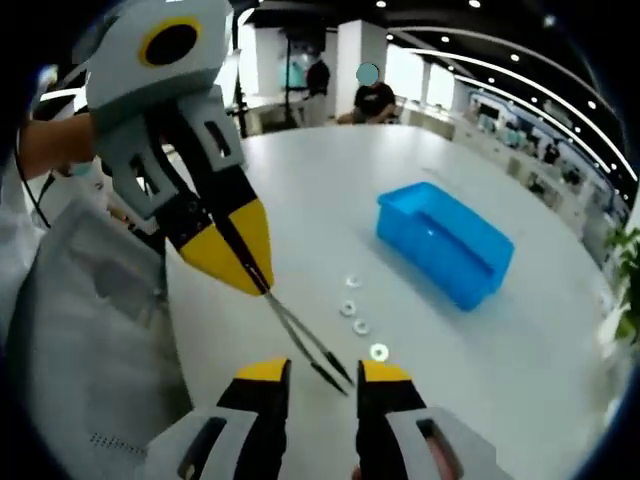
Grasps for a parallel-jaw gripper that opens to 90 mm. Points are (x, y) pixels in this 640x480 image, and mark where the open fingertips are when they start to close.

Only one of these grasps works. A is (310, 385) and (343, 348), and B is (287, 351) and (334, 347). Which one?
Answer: A

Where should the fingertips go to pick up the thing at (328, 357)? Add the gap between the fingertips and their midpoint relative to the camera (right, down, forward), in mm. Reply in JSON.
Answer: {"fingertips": [[292, 363], [328, 336]], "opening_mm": 40, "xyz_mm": [-9, 79, 165]}

